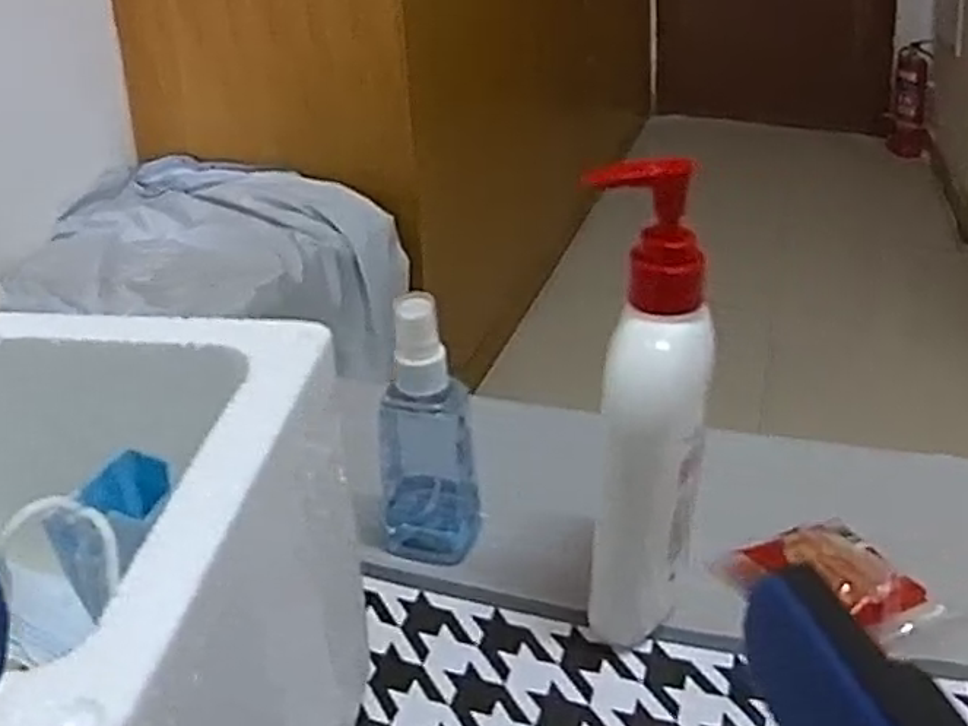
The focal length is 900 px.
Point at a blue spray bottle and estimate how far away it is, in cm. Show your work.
Position in the image: (432, 519)
Endpoints: (380, 431), (469, 426)
Span in pixels = √((469 - 380)² + (431 - 426)²) = 89 px
Actual span ≈ 3.9 cm
Depth = focal length × actual span / span in pixels = 900 × 3.9 / 89 = 39.4 cm
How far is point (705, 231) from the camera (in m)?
2.567
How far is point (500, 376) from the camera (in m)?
1.971
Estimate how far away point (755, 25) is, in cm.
333.7
